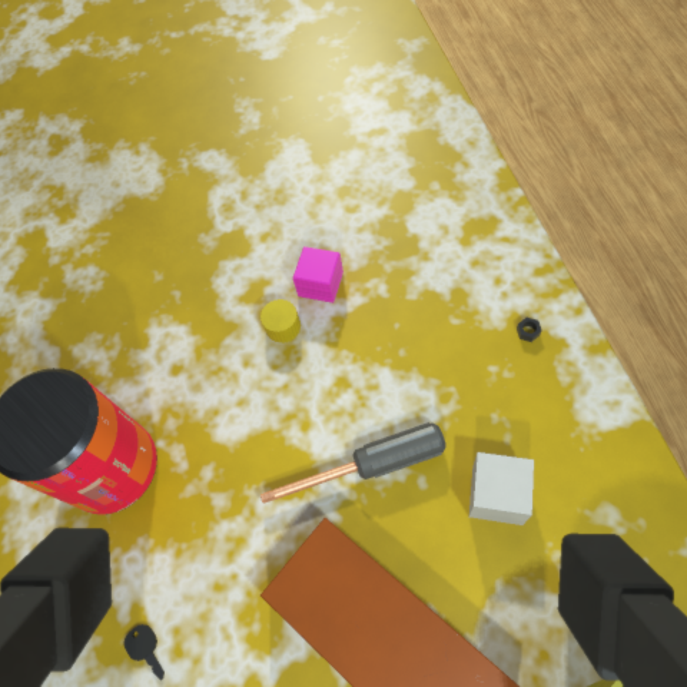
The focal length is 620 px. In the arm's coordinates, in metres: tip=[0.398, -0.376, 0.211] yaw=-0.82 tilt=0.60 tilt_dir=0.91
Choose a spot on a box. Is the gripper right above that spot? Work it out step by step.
Box: at (371, 620)
Going straight down, the gripper lands at: (386, 627)
Offset right in the picture ≈ -0.009 m
Offset up in the picture ≈ 0.003 m
Picture right, in the arm's axes = (cos(yaw), sin(yaw)) = (cos(-0.82), sin(-0.82)) = (0.682, -0.731)
Picture up, in the arm's axes = (-sin(yaw), cos(yaw)) = (0.731, 0.682)
Move = offset right * picture right + offset up * picture up = -0.009 * (0.682, -0.731) + 0.003 * (0.731, 0.682) = (-0.004, 0.009) m
New position = tip + move = (0.398, -0.376) + (-0.004, 0.009) = (0.394, -0.367) m
Length of the move = sqrt((-0.004)^2 + 0.009^2) = 0.010 m
Lined up (within 0.02 m)? 0.010 < 0.02, so yes
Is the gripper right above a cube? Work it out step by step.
Cube: at (318, 274)
Going straight down, the gripper lands at: (386, 627)
Offset right in the picture ≈ -0.046 m
Offset up in the picture ≈ 0.257 m
Picture right, in the arm's axes = (cos(yaw), sin(yaw)) = (cos(-0.82), sin(-0.82)) = (0.682, -0.731)
Picture up, in the arm's axes = (-sin(yaw), cos(yaw)) = (0.731, 0.682)
Move = offset right * picture right + offset up * picture up = -0.046 * (0.682, -0.731) + 0.257 * (0.731, 0.682) = (0.156, 0.209) m
New position = tip + move = (0.398, -0.376) + (0.156, 0.209) = (0.554, -0.167) m
Length of the move = sqrt(0.156^2 + 0.209^2) = 0.261 m
Lined up (within 0.02 m)? 0.261 >= 0.02, so no
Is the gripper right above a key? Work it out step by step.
Key: at (143, 647)
Going straight down, the gripper lands at: (386, 627)
Offset right in the picture ≈ -0.164 m
Offset up in the picture ≈ -0.013 m
Picture right, in the arm's axes = (cos(yaw), sin(yaw)) = (cos(-0.82), sin(-0.82)) = (0.682, -0.731)
Picture up, in the arm's axes = (-sin(yaw), cos(yaw)) = (0.731, 0.682)
Move = offset right * picture right + offset up * picture up = -0.164 * (0.682, -0.731) + (-0.013) * (0.731, 0.682) = (-0.121, 0.111) m
New position = tip + move = (0.398, -0.376) + (-0.121, 0.111) = (0.277, -0.265) m
Length of the move = sqrt((-0.121)^2 + 0.111^2) = 0.164 m
Lined up (within 0.02 m)? 0.164 >= 0.02, so no
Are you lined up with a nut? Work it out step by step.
Nut: at (533, 325)
Going straight down, the gripper lands at: (386, 627)
Offset right in the picture ≈ 0.121 m
Offset up in the picture ≈ 0.216 m
Picture right, in the arm's axes = (cos(yaw), sin(yaw)) = (cos(-0.82), sin(-0.82)) = (0.682, -0.731)
Picture up, in the arm's axes = (-sin(yaw), cos(yaw)) = (0.731, 0.682)
Move = offset right * picture right + offset up * picture up = 0.121 * (0.682, -0.731) + 0.216 * (0.731, 0.682) = (0.240, 0.059) m
New position = tip + move = (0.398, -0.376) + (0.240, 0.059) = (0.638, -0.317) m
Length of the move = sqrt(0.240^2 + 0.059^2) = 0.247 m
Lined up (within 0.02 m)? 0.247 >= 0.02, so no
